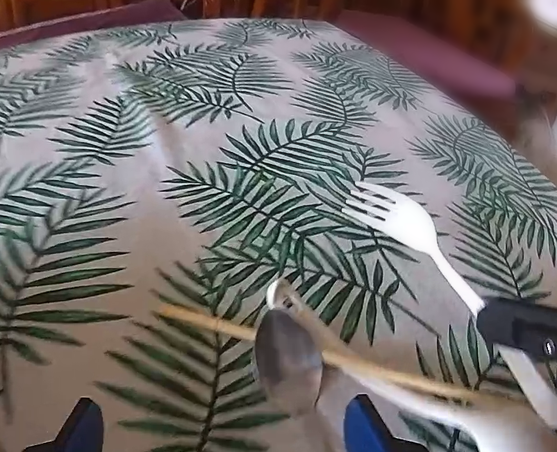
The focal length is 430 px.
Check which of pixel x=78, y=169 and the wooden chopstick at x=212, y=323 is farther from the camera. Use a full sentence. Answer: Between pixel x=78, y=169 and the wooden chopstick at x=212, y=323, the object deeper in the scene is pixel x=78, y=169.
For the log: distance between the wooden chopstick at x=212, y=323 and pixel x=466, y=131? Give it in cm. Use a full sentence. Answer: Measured in 3D, the distance from the wooden chopstick at x=212, y=323 to pixel x=466, y=131 is 35.0cm.
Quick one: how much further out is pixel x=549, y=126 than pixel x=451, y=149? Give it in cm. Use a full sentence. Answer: Measured from the camera, pixel x=549, y=126 sits behind pixel x=451, y=149 by 108.4cm.
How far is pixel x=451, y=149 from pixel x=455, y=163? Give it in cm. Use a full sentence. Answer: The real-world distance between pixel x=451, y=149 and pixel x=455, y=163 is approximately 2.6cm.
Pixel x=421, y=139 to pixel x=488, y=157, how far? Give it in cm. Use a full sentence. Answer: Measured in 3D, the distance from pixel x=421, y=139 to pixel x=488, y=157 is 7.2cm.
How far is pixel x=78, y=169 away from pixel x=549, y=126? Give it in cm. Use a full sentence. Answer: Pixel x=549, y=126 lies at a distance from pixel x=78, y=169 of about 175.3cm.
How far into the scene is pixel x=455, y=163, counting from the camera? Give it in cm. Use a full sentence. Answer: From the look of it, pixel x=455, y=163 is 34.4cm from the camera.
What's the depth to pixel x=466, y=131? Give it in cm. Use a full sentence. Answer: The range from the camera to pixel x=466, y=131 is 41.0cm.
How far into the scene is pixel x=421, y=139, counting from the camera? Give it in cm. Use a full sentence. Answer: In this image, the depth of pixel x=421, y=139 is roughly 36.7cm.
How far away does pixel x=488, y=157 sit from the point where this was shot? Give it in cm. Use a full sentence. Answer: The distance between the lens and pixel x=488, y=157 is 37.1cm.
